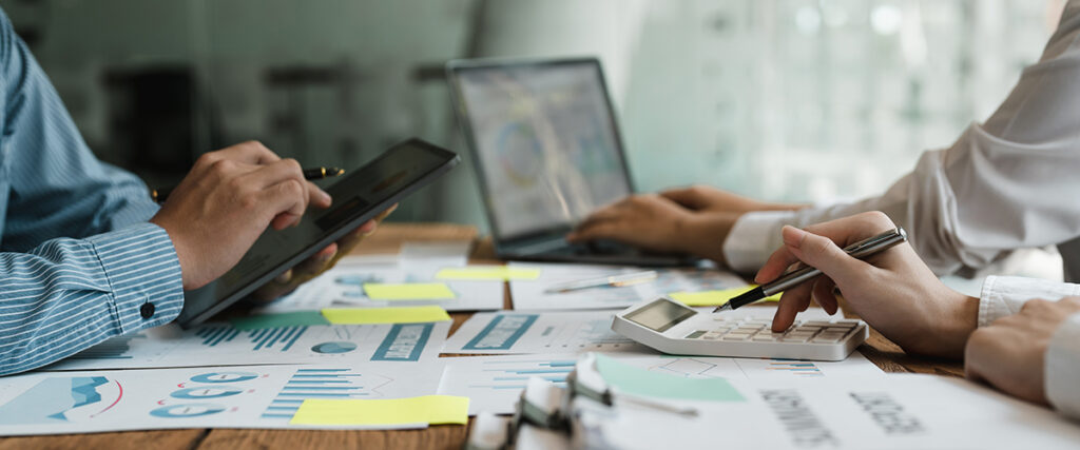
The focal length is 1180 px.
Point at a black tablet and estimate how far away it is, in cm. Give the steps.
Position in the image: (323, 223)
Endpoints: (178, 320), (440, 148)
Size in pixels = √((440 - 178)² + (320 - 148)²) = 313 px
Physical size ≈ 22.6 cm
Distance from the camera = focal length · physical size / size in pixels = 1180 · 22.6 / 313 = 85.2 cm
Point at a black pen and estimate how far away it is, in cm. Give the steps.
Position in the image: (812, 272)
Endpoints: (713, 311), (905, 233)
Size in pixels = √((905 - 713)² + (311 - 233)²) = 207 px
Physical size ≈ 12.7 cm
Distance from the camera = focal length · physical size / size in pixels = 1180 · 12.7 / 207 = 72.4 cm
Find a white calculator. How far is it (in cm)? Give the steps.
Position in the image: (734, 332)
Endpoints: (612, 324), (860, 344)
Size in pixels = √((860 - 612)² + (344 - 324)²) = 249 px
Physical size ≈ 15.3 cm
Distance from the camera = focal length · physical size / size in pixels = 1180 · 15.3 / 249 = 72.5 cm
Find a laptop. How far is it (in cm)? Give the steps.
Position in the image: (545, 155)
Endpoints: (496, 60), (605, 263)
Size in pixels = √((605 - 496)² + (263 - 60)²) = 230 px
Physical size ≈ 24.0 cm
Distance from the camera = focal length · physical size / size in pixels = 1180 · 24.0 / 230 = 123.1 cm
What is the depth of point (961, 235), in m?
0.873
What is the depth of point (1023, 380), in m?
0.602
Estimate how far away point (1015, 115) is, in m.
0.854
